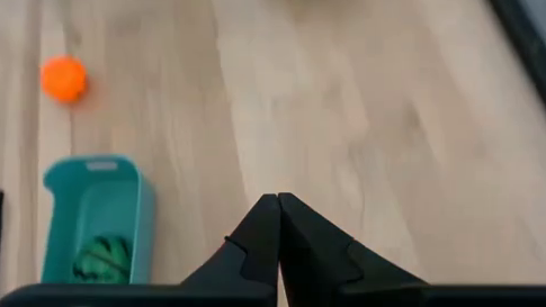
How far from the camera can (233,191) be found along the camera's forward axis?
1.213 ft

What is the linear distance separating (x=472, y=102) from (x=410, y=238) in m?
0.15

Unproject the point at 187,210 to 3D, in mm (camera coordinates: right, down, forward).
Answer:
(-88, 58, 367)

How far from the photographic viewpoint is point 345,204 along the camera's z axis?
1.170 feet

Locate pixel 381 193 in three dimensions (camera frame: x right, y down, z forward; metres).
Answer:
(0.101, 0.038, 0.357)

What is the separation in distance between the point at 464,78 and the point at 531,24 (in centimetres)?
8.0

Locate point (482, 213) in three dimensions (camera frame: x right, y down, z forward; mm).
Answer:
(186, 53, 344)

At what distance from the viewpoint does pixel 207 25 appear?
1.429ft

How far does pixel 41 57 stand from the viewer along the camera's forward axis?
0.45 metres

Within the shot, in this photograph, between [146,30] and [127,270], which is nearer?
[127,270]

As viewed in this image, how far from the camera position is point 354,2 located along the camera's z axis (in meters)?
0.42

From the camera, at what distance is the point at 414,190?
13.96 inches

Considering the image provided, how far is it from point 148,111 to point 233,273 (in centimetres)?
37.9

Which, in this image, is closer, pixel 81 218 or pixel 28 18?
pixel 81 218

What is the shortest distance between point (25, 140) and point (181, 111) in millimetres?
196

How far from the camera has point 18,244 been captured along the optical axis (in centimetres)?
37.1

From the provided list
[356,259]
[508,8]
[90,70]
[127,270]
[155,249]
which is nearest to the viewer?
[356,259]

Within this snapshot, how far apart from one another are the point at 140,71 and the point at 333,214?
276 mm

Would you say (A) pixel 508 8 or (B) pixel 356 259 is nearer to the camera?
(B) pixel 356 259

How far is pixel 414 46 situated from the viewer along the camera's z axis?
1.315 feet

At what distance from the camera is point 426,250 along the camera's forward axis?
0.34 metres

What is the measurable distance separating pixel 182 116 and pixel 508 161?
324mm

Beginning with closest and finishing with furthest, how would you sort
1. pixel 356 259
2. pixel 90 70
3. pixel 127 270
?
pixel 356 259, pixel 127 270, pixel 90 70
